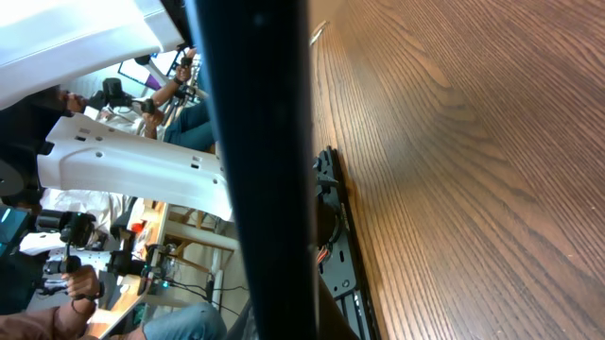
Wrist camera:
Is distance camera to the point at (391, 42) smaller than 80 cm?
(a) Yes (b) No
(a)
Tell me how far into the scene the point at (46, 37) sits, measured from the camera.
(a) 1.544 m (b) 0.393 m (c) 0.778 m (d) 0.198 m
(d)
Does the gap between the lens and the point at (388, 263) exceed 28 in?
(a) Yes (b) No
(b)
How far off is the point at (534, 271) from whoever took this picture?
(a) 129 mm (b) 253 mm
(b)
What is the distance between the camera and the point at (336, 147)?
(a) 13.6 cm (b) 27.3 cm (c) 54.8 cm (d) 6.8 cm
(c)
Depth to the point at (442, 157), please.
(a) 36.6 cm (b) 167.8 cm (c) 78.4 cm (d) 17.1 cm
(a)
